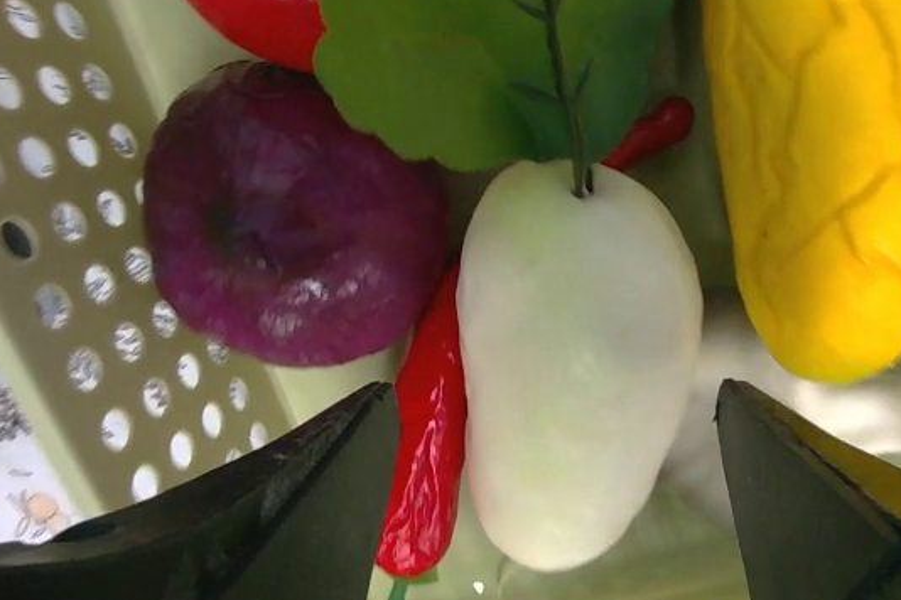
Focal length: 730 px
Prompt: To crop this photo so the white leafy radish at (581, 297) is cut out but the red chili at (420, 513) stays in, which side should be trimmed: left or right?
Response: right

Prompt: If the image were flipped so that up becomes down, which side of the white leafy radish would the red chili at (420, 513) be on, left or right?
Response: left

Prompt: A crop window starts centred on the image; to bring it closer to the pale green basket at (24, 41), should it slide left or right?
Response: left

